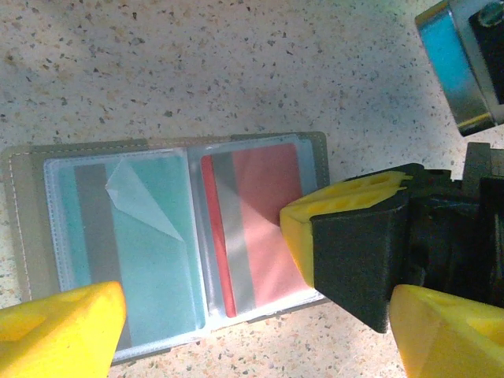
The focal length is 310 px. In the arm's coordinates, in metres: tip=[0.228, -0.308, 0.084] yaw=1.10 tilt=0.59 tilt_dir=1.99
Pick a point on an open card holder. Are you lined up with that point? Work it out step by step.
Open card holder: at (191, 236)
Going straight down, the gripper lands at: (206, 254)
Offset right in the image ≈ -0.007 m
Offset up in the image ≈ 0.010 m
Image right, in the arm's axes = (cos(yaw), sin(yaw)) = (cos(1.10), sin(1.10)) = (0.454, 0.891)
Image up, in the arm's axes = (-sin(yaw), cos(yaw)) = (-0.891, 0.454)
Move = offset right · image right + offset up · image up = -0.007 · (0.454, 0.891) + 0.010 · (-0.891, 0.454) = (-0.012, -0.002) m
New position = tip + move = (0.228, -0.308) + (-0.012, -0.002) = (0.216, -0.310) m
Distance to move = √((-0.012)² + (-0.002)²) = 0.012 m
Lined up (within 0.02 m)? 0.012 < 0.02, so yes
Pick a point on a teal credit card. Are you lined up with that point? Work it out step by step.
Teal credit card: at (150, 260)
Going straight down, the gripper lands at: (206, 254)
Offset right in the image ≈ -0.026 m
Offset up in the image ≈ -0.001 m
Image right, in the arm's axes = (cos(yaw), sin(yaw)) = (cos(1.10), sin(1.10)) = (0.454, 0.891)
Image up, in the arm's axes = (-sin(yaw), cos(yaw)) = (-0.891, 0.454)
Move = offset right · image right + offset up · image up = -0.026 · (0.454, 0.891) + (-0.001) · (-0.891, 0.454) = (-0.011, -0.024) m
New position = tip + move = (0.228, -0.308) + (-0.011, -0.024) = (0.217, -0.332) m
Distance to move = √((-0.011)² + (-0.024)²) = 0.026 m
Lined up (within 0.02 m)? 0.026 ≥ 0.02, so no
